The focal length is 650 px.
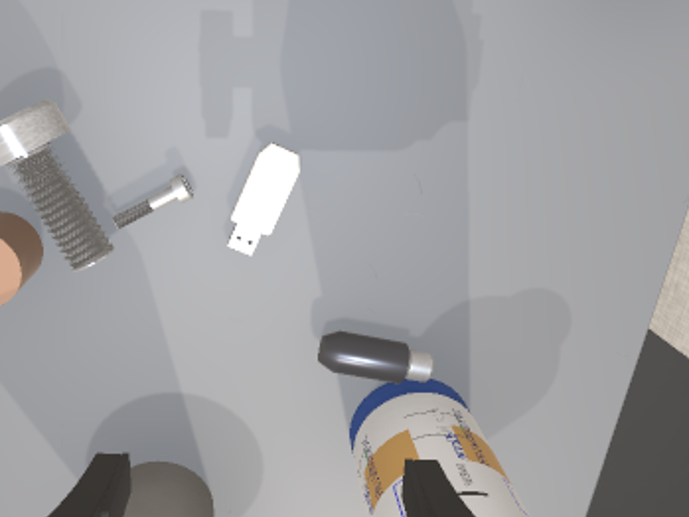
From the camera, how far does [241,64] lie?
264 mm

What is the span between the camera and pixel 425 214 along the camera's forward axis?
0.296 m

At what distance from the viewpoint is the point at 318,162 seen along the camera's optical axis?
0.924ft

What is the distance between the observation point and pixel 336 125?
27.8cm

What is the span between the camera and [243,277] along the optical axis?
11.57 inches

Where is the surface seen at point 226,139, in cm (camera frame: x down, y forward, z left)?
(-5.1, 27.3, 5.1)

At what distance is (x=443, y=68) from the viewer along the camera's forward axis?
27.6 cm

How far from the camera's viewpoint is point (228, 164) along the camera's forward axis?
0.908ft

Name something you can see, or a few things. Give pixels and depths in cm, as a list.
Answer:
- bottle [478, 478]: 25.1 cm
- bolt [156, 202]: 26.9 cm
- plug [263, 196]: 27.6 cm

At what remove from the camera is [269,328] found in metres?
0.304
